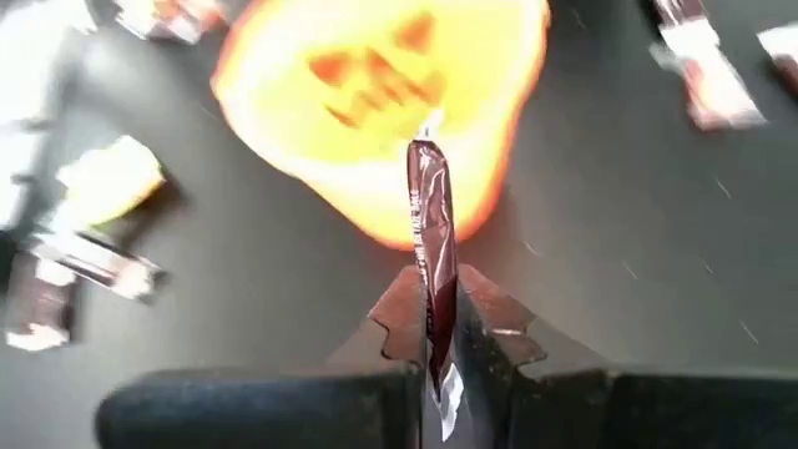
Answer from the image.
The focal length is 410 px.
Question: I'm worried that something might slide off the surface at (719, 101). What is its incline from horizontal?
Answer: ~15 degrees.

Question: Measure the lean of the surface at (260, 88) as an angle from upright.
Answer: ~6 degrees.

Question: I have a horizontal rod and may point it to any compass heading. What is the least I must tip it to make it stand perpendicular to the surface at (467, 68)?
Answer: ~10 degrees.

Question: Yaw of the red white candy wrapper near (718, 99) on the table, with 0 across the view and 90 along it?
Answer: ~82 degrees.

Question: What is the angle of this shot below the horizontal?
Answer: ~61 degrees.

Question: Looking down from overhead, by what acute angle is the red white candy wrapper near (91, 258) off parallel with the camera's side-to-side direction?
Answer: ~22 degrees.

